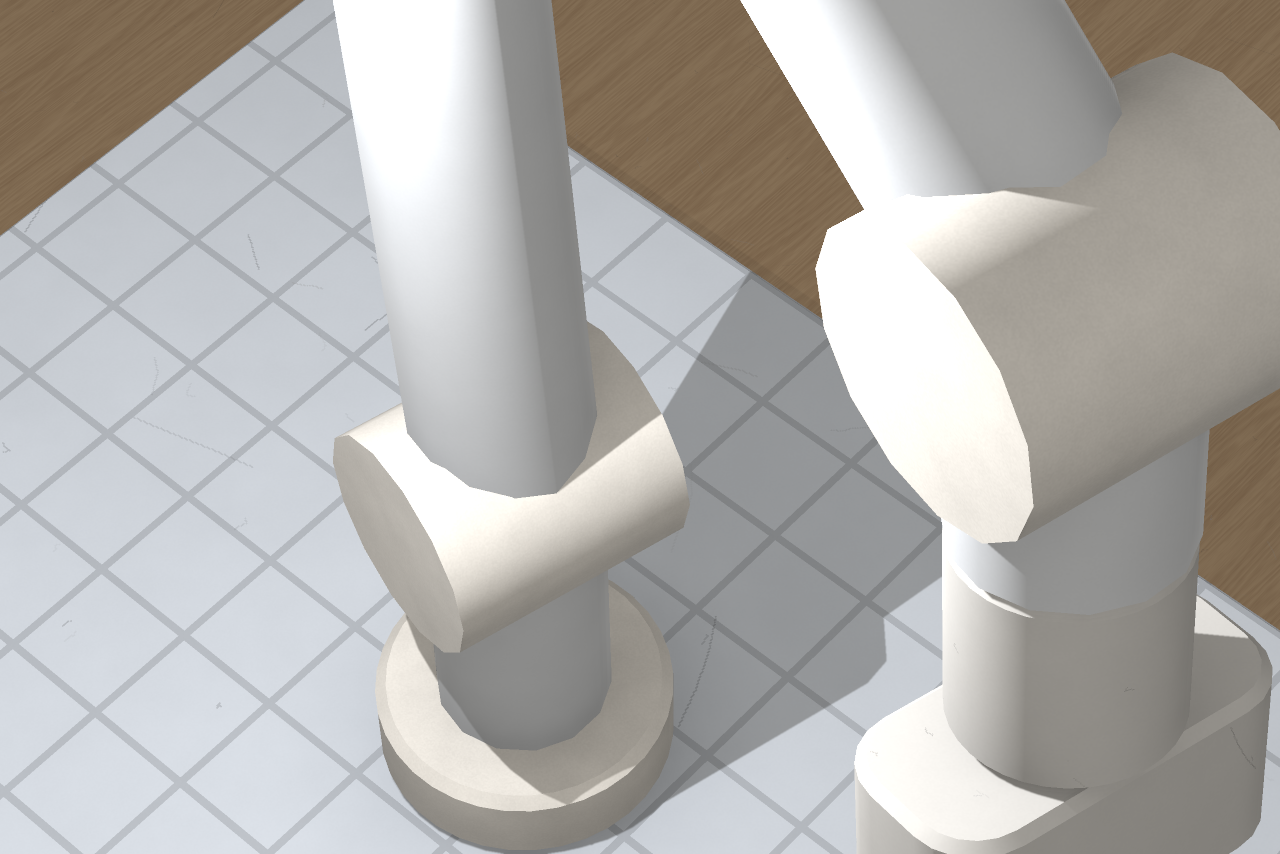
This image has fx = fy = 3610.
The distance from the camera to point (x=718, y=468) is 138 cm.
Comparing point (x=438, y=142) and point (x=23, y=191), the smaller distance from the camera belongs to point (x=438, y=142).
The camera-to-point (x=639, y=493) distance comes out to 117 cm.
